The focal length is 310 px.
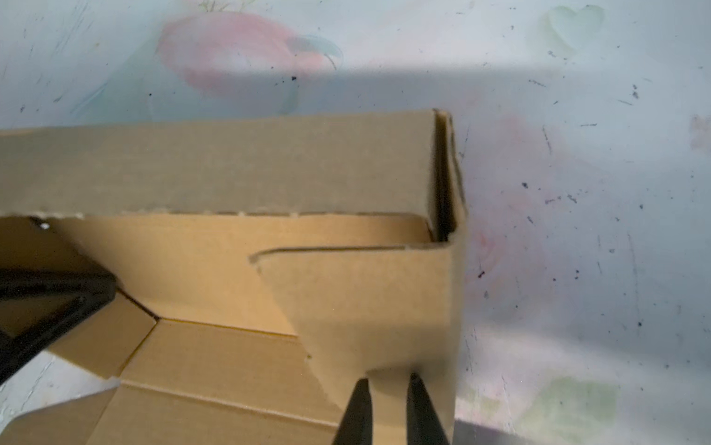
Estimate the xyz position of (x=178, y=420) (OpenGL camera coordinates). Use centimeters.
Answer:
(-9.5, -10.0, -18.4)

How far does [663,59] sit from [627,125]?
0.157 feet

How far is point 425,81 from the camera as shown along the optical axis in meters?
0.216

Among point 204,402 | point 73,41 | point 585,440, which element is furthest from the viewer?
point 73,41

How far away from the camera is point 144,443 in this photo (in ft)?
0.597

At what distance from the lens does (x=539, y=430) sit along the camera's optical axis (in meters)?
0.156

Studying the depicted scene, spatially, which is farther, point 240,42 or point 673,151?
point 240,42

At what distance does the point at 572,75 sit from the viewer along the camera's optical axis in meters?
0.188

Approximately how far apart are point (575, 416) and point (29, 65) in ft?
1.753

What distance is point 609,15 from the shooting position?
0.189 metres

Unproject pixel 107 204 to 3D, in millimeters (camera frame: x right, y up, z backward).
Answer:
(-71, 5, -99)

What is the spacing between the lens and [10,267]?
6.19 inches

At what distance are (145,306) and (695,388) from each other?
305 millimetres

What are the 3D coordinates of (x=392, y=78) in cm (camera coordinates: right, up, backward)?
(2.8, 9.8, -22.5)

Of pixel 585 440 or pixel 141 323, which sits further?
pixel 141 323

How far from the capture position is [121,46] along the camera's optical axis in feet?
1.032

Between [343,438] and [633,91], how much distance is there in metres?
0.235

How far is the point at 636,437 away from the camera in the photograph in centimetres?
14.4

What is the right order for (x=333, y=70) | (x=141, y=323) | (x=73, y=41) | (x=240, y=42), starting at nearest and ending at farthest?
(x=141, y=323) < (x=333, y=70) < (x=240, y=42) < (x=73, y=41)

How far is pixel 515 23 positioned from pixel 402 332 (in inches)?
8.80

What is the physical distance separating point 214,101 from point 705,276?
1.116 ft

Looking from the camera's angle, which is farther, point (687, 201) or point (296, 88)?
point (296, 88)

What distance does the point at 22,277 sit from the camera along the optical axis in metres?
0.156
